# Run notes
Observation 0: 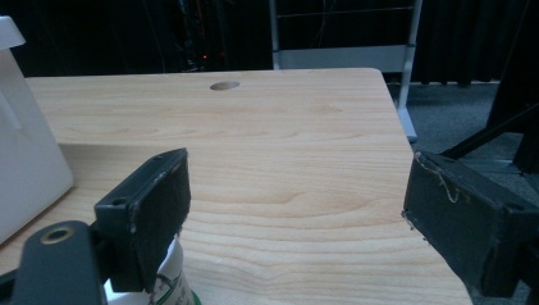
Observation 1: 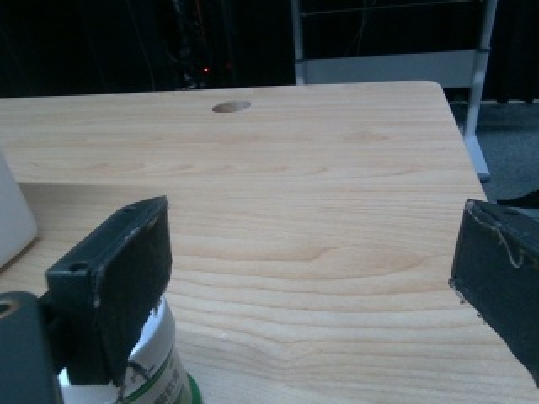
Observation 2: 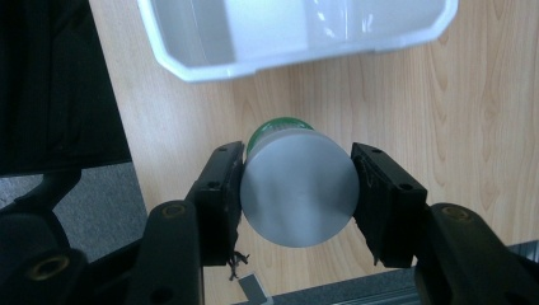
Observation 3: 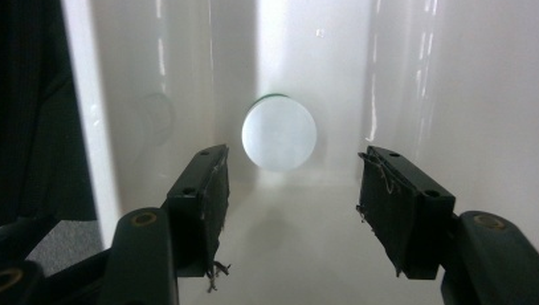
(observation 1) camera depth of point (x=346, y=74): 59.2 inches.
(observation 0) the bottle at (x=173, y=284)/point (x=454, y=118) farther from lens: Point (x=454, y=118).
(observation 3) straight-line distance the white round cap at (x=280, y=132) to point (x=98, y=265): 4.0 inches.
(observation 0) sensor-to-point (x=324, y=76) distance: 18.3 inches.
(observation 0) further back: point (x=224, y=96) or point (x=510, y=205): Point (x=224, y=96).
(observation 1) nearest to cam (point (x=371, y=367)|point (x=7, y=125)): Point (x=371, y=367).
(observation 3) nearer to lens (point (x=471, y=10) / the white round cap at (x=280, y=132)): The white round cap at (x=280, y=132).
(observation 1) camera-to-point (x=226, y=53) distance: 72.8 inches.
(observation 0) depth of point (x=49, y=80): 24.0 inches.
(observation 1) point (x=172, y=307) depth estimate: 7.4 inches.
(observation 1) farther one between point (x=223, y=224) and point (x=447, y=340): Point (x=223, y=224).
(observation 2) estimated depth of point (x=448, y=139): 13.0 inches.
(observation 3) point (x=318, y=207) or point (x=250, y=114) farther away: Point (x=318, y=207).
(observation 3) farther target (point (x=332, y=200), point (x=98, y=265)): Point (x=332, y=200).
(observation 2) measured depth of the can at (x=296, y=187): 3.5 inches.
